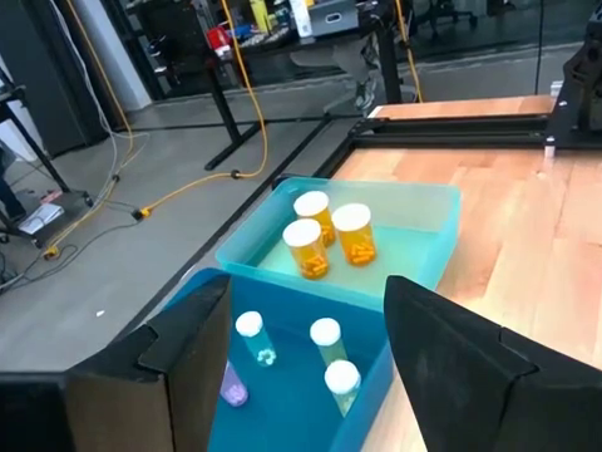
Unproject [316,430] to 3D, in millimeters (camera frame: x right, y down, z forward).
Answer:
(14, 185, 366)

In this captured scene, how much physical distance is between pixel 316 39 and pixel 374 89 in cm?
97.2

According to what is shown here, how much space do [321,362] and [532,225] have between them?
0.30 m

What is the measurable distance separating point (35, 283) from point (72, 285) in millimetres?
381

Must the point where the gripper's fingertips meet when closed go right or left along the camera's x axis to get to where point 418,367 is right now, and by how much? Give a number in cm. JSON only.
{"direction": "right", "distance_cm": 2.3}

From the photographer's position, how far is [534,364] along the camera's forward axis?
65 mm

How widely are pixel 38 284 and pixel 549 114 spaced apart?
9.377 ft

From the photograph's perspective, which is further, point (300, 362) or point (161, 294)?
point (161, 294)

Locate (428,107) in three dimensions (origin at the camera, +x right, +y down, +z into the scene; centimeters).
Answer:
(24.3, -22.8, 80.2)

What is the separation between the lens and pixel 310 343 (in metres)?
0.44

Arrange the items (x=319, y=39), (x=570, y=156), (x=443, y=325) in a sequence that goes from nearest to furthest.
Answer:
(x=443, y=325)
(x=570, y=156)
(x=319, y=39)

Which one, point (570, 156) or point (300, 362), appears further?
point (570, 156)

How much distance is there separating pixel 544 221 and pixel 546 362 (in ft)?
1.62

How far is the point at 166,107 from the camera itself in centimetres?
510.3

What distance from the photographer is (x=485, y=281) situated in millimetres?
448

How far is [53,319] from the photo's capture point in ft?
7.08

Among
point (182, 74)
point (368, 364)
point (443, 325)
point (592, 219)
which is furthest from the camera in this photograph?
point (182, 74)

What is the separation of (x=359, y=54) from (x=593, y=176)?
2.23m

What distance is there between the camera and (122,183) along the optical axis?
3.44 metres

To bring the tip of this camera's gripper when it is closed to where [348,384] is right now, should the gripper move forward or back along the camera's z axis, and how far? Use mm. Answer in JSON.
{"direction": "forward", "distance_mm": 216}

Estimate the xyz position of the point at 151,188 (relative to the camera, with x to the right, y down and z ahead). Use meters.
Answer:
(-1.206, -0.297, 3.180)

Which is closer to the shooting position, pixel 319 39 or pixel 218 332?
pixel 218 332

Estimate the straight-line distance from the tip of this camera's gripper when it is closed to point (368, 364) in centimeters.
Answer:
32.2

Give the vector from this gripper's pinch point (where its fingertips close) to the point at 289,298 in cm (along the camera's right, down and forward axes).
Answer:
(-1.5, 5.7, 32.4)

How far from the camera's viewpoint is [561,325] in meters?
0.38

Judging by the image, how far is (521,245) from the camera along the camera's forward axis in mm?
475

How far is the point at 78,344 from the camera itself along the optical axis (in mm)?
1930
